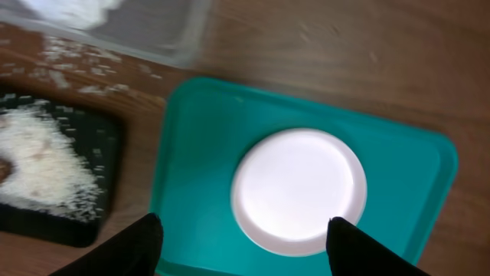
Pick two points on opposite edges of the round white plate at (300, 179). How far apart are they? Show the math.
Actual span: about 19.2 cm
Opposite edges: (246, 234), (349, 148)
Span in pixels = sqrt((349 - 246)^2 + (234 - 148)^2) = 134 px
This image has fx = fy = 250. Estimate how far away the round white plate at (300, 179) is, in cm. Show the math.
Distance from the camera = focal length * actual span / span in pixels = 250 * 19.2 / 134 = 35.8 cm
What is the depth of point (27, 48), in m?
0.311
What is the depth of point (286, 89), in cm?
33.3
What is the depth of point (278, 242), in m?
0.375
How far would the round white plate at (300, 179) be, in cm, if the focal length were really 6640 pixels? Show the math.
Distance from the camera = focal length * actual span / span in pixels = 6640 * 19.2 / 134 = 951.4 cm
